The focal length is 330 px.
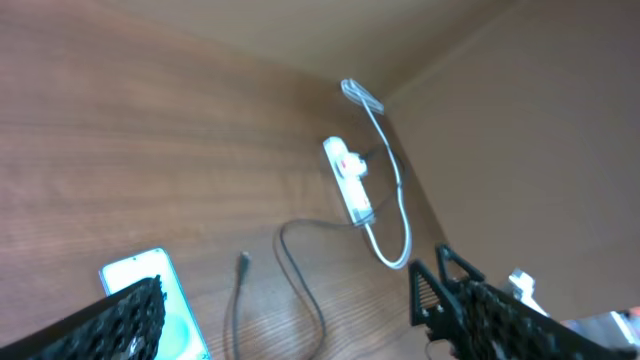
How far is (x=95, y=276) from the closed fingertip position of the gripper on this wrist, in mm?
326

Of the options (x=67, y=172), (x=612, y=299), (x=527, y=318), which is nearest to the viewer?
(x=527, y=318)

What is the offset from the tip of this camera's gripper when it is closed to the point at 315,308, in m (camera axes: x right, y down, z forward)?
(-0.007, 0.166, 0.413)

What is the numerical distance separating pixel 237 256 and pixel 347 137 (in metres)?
0.451

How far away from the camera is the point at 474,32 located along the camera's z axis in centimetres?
91.5

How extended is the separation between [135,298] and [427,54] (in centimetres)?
103.8

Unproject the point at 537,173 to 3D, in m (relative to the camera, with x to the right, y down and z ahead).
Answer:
(0.553, -0.019, 0.820)

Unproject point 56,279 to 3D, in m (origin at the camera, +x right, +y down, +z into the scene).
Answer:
(-0.247, 0.092, 0.300)

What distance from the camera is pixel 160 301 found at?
93mm

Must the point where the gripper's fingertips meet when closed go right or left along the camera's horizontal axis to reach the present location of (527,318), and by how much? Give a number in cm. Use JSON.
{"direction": "right", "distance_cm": 4.7}

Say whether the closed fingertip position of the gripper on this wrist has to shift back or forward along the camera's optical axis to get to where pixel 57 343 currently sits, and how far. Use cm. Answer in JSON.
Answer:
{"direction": "back", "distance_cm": 3.6}

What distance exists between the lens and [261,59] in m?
0.675

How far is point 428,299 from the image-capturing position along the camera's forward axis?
0.398 meters

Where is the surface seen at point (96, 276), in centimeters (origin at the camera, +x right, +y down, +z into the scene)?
(-22.6, 9.6, 32.3)

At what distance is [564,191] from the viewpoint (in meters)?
0.785

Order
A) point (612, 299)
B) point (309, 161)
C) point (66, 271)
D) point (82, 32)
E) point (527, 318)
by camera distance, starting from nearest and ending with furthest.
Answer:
point (527, 318)
point (66, 271)
point (82, 32)
point (309, 161)
point (612, 299)

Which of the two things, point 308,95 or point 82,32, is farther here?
point 308,95

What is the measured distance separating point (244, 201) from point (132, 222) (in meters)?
0.162

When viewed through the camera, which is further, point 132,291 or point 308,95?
point 308,95

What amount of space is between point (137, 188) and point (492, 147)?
0.861 m

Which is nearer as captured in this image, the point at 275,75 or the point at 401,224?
the point at 275,75

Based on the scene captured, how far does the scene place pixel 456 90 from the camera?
0.958 m

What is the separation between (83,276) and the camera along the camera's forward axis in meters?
0.315

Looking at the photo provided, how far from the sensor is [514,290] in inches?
14.41

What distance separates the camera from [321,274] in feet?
1.796

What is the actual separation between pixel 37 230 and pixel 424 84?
99.8 cm

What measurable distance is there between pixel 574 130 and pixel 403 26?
0.486 meters
